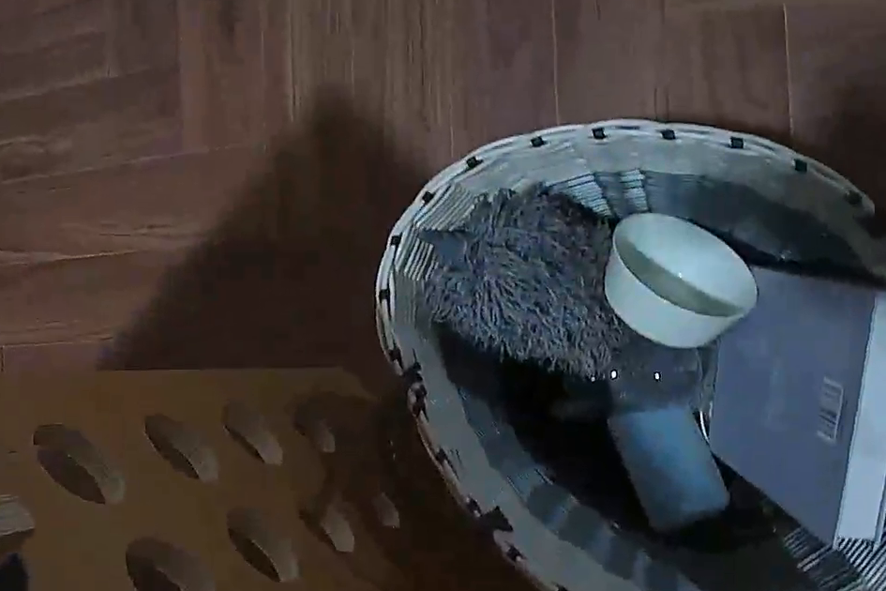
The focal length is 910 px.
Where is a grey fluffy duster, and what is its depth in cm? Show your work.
Pixel: (515, 272)
Edges: (508, 357), (555, 191)
Apparent size = √((555 − 508)² + (357 − 191)²) = 173 px
Physical size ≈ 12.4 cm
Depth = focal length × physical size ÷ apparent size = 910 × 12.4 ÷ 173 = 65.2 cm
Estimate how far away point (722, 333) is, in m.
0.686
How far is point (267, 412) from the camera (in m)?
0.736
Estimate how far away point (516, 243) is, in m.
0.638
